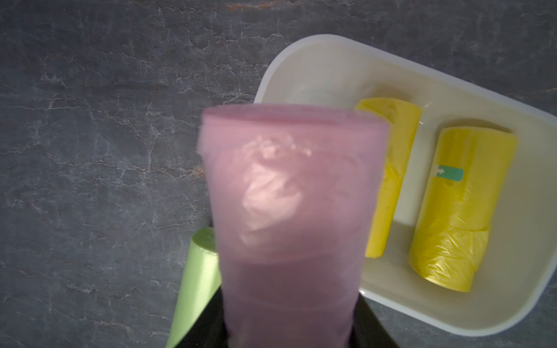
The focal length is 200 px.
the depth at the point at column 168, row 120 (inches)? about 9.1 inches
what is distance of the point at column 193, row 147 to the camera
[inches] about 9.1 inches
Range to the point at column 63, row 97 (inches)? about 9.5 inches
how far away is the point at column 176, row 186 from the camera in this shot
[inches] about 9.4 inches
From the camera's point of view, which is nearer: the point at column 353, row 92 or the point at column 126, row 227? the point at column 353, row 92
Please determine how far apart the point at column 168, row 120 and the point at column 353, row 92 are. [inches] about 8.0 inches
Where along the depth axis is the point at column 161, row 287, counting from the camera (inches)? about 9.9 inches
